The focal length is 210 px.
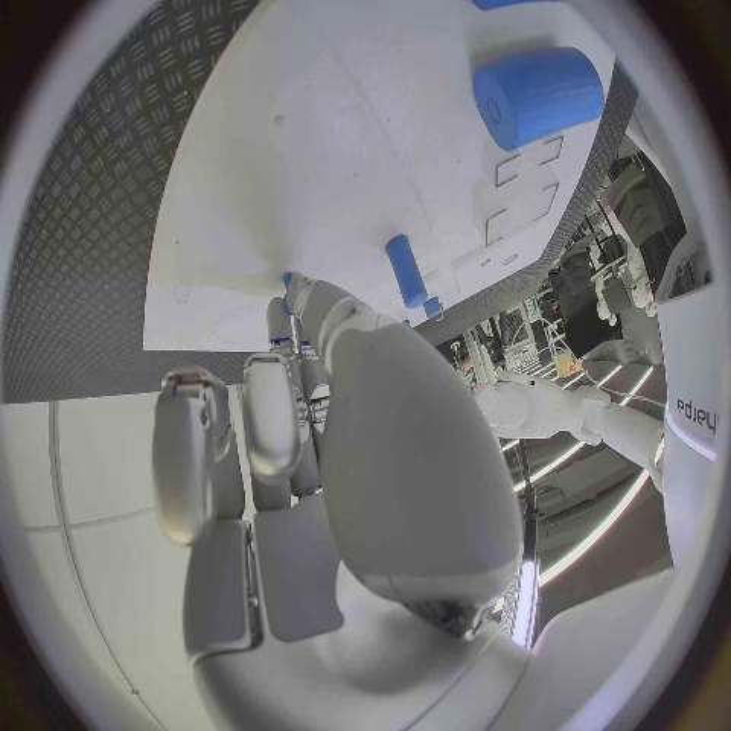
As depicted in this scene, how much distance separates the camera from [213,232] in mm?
80

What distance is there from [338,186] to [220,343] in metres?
0.182

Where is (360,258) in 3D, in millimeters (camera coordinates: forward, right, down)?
(140, 1, -62)

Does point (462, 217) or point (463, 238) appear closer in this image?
point (462, 217)

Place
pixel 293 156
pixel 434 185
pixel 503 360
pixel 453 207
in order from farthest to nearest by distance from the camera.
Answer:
pixel 503 360 → pixel 453 207 → pixel 434 185 → pixel 293 156

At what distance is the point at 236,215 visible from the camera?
0.256 feet

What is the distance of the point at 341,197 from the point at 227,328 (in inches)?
5.77

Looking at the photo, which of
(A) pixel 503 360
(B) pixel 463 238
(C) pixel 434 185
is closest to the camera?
(C) pixel 434 185

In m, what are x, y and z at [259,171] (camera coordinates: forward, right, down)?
(0.066, -0.042, -0.066)

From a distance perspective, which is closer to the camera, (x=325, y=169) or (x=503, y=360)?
(x=325, y=169)

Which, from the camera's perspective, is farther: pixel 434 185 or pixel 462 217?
pixel 462 217

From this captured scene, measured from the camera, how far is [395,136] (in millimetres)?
73

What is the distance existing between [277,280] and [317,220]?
2.01 inches

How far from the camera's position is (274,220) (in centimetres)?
9.0

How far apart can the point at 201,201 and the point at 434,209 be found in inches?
5.47

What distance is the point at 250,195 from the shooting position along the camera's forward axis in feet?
0.240

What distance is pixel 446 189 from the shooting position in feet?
0.353

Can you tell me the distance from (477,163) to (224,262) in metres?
0.161

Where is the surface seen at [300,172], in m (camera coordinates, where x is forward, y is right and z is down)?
(0.073, -0.026, -0.068)

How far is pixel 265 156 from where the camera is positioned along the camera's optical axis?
0.201 ft

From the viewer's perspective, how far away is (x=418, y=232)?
0.134m

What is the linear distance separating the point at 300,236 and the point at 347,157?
0.046 meters

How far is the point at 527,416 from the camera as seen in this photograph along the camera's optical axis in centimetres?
33.9
